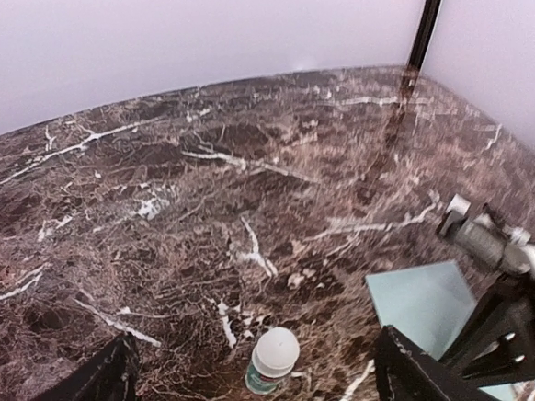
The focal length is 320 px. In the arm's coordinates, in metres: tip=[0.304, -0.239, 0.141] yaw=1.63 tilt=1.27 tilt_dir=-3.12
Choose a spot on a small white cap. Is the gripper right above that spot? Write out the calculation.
Small white cap: pixel (275, 354)
Going straight down, the gripper lands: below the image
Offset right in the image ≈ 0.014 m
Offset up in the image ≈ 0.014 m
Image right, in the arm's axes = (cos(yaw), sin(yaw)) = (cos(1.63), sin(1.63)) = (-0.059, 0.998)
Image up, in the arm's axes = (-sin(yaw), cos(yaw)) = (-0.998, -0.059)
Move = offset right × image right + offset up × image up = 0.014 × (-0.059, 0.998) + 0.014 × (-0.998, -0.059) = (-0.015, 0.013) m
Target = tip + move = (0.304, -0.239) + (-0.015, 0.013) = (0.289, -0.226) m
Distance to move = √((-0.015)² + 0.013²) = 0.01985 m
Lined up (within 0.02 m)? 0.01985 < 0.02, so yes
